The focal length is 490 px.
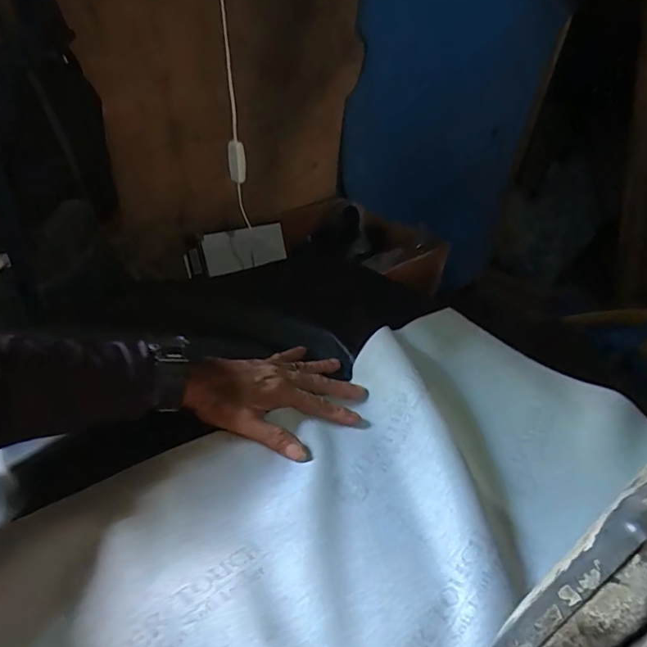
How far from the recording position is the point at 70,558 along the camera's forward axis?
12.82 inches

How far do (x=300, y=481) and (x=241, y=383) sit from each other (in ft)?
0.360

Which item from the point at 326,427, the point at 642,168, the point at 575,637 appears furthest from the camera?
the point at 642,168

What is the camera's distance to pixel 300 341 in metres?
0.570

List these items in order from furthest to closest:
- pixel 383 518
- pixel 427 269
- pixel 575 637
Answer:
pixel 427 269
pixel 383 518
pixel 575 637

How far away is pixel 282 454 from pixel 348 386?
0.396ft

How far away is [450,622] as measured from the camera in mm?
336

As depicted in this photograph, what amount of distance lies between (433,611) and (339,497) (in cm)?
11.4

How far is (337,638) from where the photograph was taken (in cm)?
31.5

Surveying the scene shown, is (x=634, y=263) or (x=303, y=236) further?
(x=634, y=263)

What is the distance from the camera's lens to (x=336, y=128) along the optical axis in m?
1.289

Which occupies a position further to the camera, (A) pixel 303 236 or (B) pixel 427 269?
(A) pixel 303 236

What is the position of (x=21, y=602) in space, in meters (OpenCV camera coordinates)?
(-0.206, 0.190, 0.304)

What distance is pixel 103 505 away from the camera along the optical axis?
1.172 ft

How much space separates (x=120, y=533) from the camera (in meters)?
0.338

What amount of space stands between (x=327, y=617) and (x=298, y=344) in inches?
12.04

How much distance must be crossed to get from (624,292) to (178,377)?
2.249 m

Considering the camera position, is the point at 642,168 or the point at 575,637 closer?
the point at 575,637

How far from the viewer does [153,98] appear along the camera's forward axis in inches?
32.37

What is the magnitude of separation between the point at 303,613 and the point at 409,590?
0.083m

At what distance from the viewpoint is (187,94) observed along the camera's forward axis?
0.837 meters

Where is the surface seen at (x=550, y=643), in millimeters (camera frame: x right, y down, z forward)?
(86, 123, 182)

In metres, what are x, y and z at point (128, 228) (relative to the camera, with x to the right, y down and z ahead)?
(-0.397, -0.187, 0.982)
